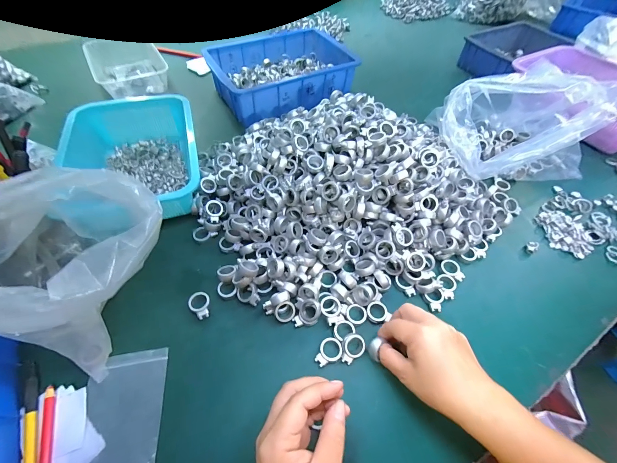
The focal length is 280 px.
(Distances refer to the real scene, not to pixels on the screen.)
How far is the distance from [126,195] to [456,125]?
47.2 centimetres

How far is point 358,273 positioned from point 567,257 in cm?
32.8

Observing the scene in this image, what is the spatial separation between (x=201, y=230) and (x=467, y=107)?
1.473 feet

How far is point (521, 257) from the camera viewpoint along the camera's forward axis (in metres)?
0.424

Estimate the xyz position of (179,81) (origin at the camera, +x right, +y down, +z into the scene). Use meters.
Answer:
(-0.307, -0.358, 0.666)

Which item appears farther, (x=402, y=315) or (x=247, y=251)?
(x=247, y=251)

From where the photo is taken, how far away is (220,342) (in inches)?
13.16

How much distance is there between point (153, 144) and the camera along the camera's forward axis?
20.79 inches

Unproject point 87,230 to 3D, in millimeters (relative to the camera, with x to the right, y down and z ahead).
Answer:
(-270, -1, 341)

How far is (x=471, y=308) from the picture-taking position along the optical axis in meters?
0.366

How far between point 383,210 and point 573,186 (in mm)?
385

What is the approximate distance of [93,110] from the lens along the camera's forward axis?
47.5cm

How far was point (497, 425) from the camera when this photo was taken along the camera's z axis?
0.233 meters

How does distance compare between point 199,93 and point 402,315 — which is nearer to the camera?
point 402,315

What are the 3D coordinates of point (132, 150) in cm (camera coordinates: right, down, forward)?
(-32.4, -14.9, 51.5)

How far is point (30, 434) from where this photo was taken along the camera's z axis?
28.0 cm

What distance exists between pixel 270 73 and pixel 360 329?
1.896ft

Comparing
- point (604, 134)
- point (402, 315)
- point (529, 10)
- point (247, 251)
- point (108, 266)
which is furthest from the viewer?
point (529, 10)

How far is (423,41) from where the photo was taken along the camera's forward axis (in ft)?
2.927

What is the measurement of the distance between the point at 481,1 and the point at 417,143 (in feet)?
2.841

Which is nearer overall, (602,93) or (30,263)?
(30,263)

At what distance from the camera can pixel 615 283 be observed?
1.307ft

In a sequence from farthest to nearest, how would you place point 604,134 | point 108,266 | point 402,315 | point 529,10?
1. point 529,10
2. point 604,134
3. point 402,315
4. point 108,266
